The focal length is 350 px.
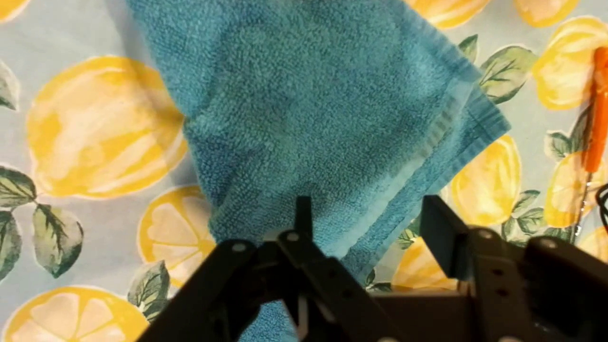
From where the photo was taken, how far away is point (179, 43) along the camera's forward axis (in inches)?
6.53

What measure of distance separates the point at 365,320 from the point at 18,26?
184mm

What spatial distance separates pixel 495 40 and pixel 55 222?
286 mm

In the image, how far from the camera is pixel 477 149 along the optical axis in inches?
9.80

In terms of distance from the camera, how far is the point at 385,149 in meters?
0.22

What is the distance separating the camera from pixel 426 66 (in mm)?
217

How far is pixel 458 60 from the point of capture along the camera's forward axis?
0.22 meters

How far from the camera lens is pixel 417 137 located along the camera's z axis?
8.93 inches

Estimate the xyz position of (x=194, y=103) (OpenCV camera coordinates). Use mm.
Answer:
(-56, -35, 175)

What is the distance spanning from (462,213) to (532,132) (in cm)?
8.4

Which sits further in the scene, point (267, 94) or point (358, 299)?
point (267, 94)

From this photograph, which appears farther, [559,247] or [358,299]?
[559,247]

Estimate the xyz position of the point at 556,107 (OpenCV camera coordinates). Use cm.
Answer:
(19.6, -5.2, 27.3)

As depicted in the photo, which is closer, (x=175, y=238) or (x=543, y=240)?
(x=543, y=240)

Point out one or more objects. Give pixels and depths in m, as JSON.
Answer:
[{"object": "towel", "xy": [313, 104], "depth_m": 0.199}]

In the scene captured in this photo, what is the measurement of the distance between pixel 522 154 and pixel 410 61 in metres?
0.14

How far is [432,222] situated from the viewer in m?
0.15

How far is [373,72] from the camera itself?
0.20m
